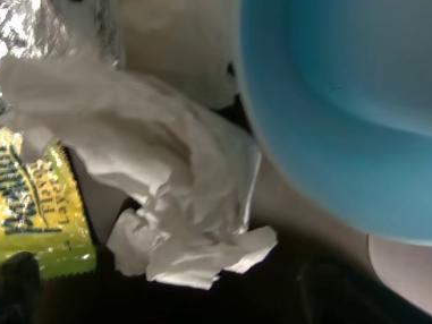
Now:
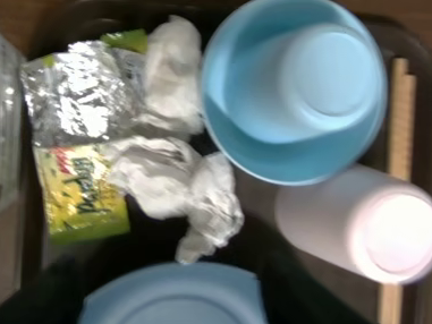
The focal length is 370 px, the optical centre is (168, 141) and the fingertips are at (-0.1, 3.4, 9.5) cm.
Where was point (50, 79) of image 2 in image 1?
out of view
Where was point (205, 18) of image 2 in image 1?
out of view
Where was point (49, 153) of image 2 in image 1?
out of view
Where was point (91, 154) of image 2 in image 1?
[11, 140]
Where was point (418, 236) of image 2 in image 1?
out of view
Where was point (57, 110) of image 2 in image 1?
out of view
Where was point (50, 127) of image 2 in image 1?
out of view
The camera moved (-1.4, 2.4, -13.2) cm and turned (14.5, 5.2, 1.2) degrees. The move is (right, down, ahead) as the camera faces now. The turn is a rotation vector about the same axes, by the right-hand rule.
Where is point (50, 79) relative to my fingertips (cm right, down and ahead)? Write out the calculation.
In image 1: out of view, so can't triangulate
Depth: about 23.6 cm
Right of the camera = (x - centre x) * depth / focal length = (50 - 168) * 23.6 / 370 = -7.5 cm
Down from the camera = (y - centre y) * depth / focal length = (79 - 141) * 23.6 / 370 = -4.0 cm
From the fingertips = (right, down, depth) - fingertips = (-7.5, -4.0, 23.6) - (-0.1, 3.4, 9.5) = (-7.4, -7.4, 14.1) cm
Is that point where the fingertips would close? no
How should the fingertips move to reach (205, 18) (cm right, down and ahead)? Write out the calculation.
In image 1: out of view, so can't triangulate
Depth: about 27.0 cm
Right of the camera = (x - centre x) * depth / focal length = (205 - 168) * 27.0 / 370 = 2.7 cm
Down from the camera = (y - centre y) * depth / focal length = (18 - 141) * 27.0 / 370 = -9.0 cm
From the fingertips = (right, down, depth) - fingertips = (2.7, -9.0, 27.0) - (-0.1, 3.4, 9.5) = (2.8, -12.4, 17.5) cm
Is that point where the fingertips would close? no
